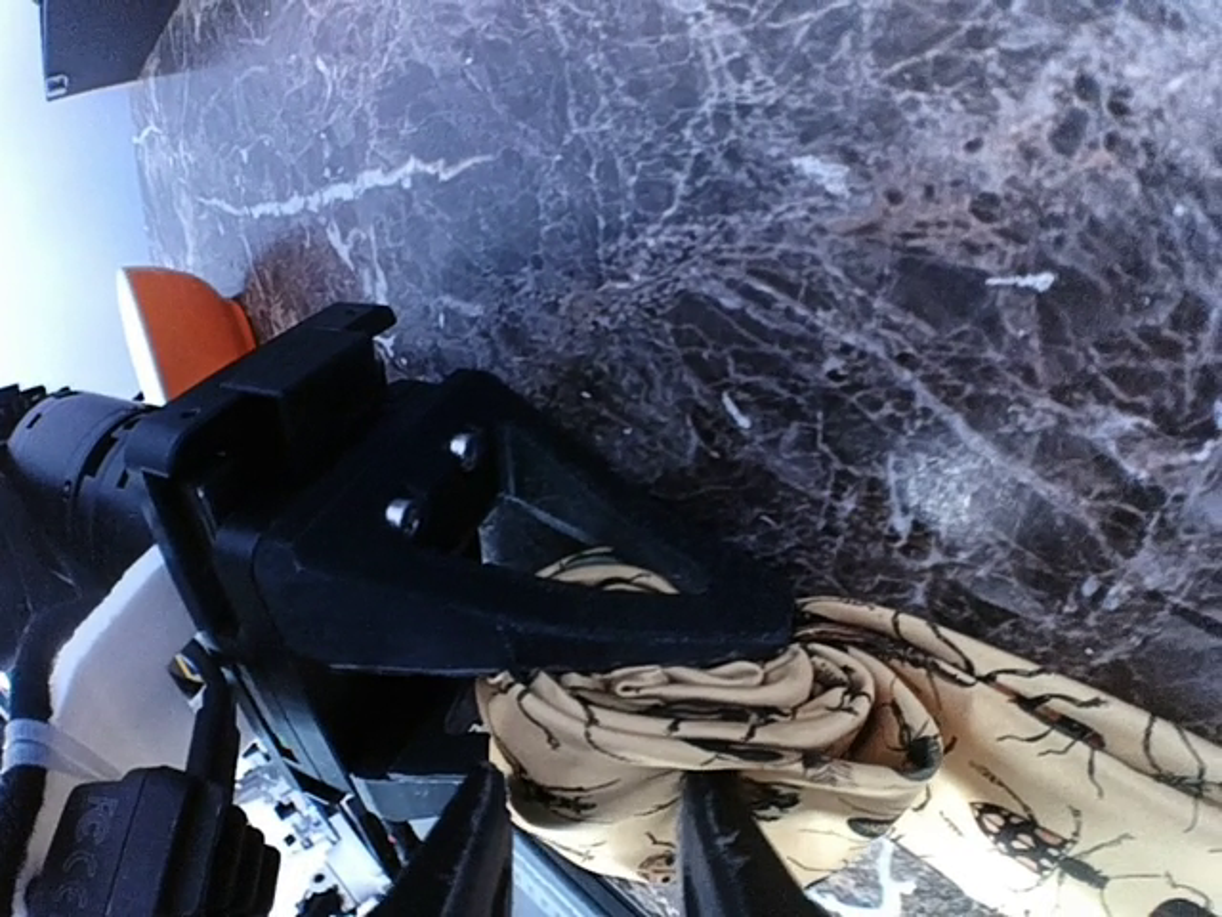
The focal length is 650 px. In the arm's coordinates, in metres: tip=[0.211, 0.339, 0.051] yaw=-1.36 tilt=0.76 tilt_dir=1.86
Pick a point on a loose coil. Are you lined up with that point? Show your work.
Loose coil: pixel (764, 707)
Spot straight below the gripper: (595, 791)
Error right in the picture ≈ 0.014 m
Error up in the picture ≈ 0.010 m
Picture right, in the arm's axes = (cos(yaw), sin(yaw)) = (cos(-1.36), sin(-1.36)) = (0.209, -0.978)
Picture up, in the arm's axes = (-sin(yaw), cos(yaw)) = (0.978, 0.209)
Move = error right × picture right + error up × picture up = 0.014 × (0.209, -0.978) + 0.010 × (0.978, 0.209) = (0.013, -0.012) m
Target = tip + move = (0.211, 0.339) + (0.013, -0.012) = (0.224, 0.327) m
Distance to move = √(0.013² + (-0.012)²) = 0.018 m
Lined up (within 0.02 m)? 0.018 < 0.02, so yes
